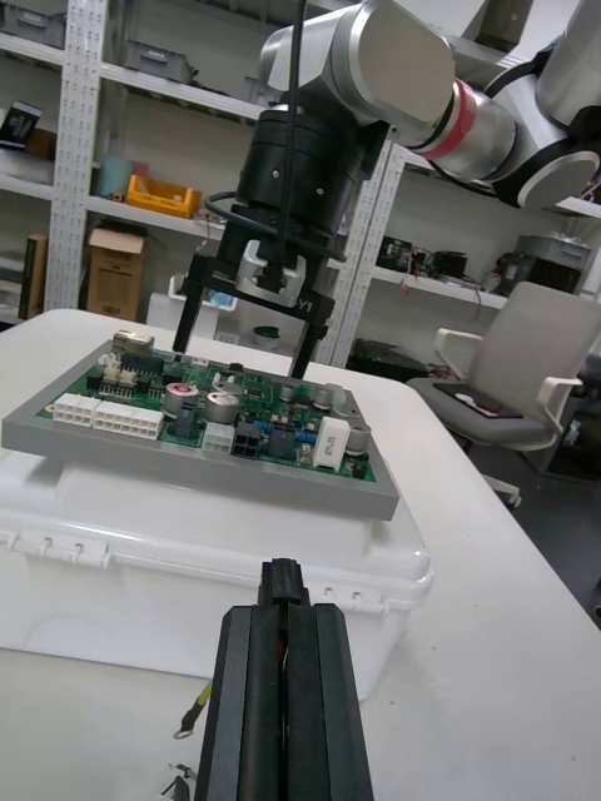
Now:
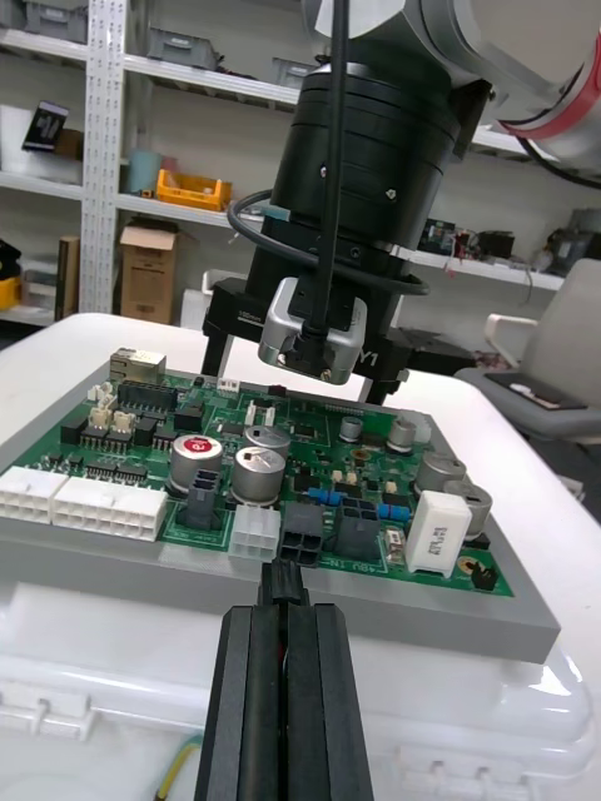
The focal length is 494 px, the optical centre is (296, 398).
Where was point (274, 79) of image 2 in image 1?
[246, 97]
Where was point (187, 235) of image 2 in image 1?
[155, 240]
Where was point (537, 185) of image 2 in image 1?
[488, 212]
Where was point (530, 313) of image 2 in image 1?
[476, 329]
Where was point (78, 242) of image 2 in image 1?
[46, 241]
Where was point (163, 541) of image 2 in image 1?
[161, 440]
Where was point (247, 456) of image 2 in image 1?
[214, 396]
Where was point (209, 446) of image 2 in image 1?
[190, 389]
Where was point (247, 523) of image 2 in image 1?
[213, 430]
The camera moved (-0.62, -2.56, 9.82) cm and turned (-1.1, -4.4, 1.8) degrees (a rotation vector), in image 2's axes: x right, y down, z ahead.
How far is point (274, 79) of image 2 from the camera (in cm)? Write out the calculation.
Same point in image 1: (246, 97)
Lens distortion: small
Corrected for the turn = (246, 97) rotated by (1.1, 4.4, -1.8) degrees = (274, 87)
Disparity in y = 87 − 79 = 8 px, too small to triangulate
Estimated depth ≈ 208.8 cm
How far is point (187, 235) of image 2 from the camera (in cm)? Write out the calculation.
Same point in image 1: (155, 240)
Lens distortion: small
Corrected for the turn = (155, 240) rotated by (1.1, 4.4, -1.8) degrees = (190, 236)
Disparity in x = 190 − 187 = 3 px, too small to triangulate
Estimated depth ≈ 249.3 cm
